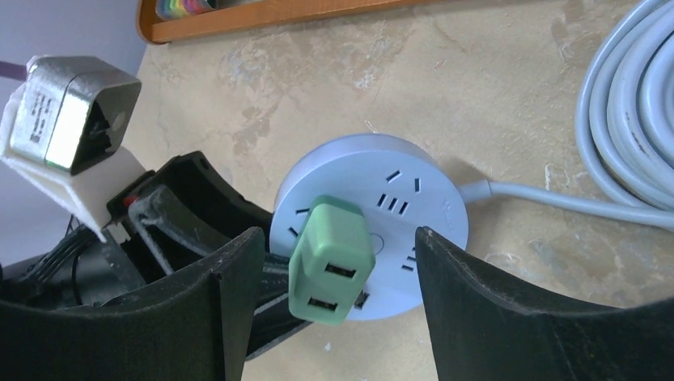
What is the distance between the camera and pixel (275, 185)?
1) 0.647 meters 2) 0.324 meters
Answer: 2
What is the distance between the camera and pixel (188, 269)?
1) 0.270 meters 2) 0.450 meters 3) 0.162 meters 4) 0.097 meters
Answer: 4
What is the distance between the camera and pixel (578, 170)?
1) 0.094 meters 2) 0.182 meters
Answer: 2
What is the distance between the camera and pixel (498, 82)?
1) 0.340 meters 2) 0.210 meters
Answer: 2
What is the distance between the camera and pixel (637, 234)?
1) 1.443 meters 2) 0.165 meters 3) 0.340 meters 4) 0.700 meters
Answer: 2
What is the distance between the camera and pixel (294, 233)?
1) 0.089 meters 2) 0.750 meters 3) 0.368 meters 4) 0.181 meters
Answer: 4
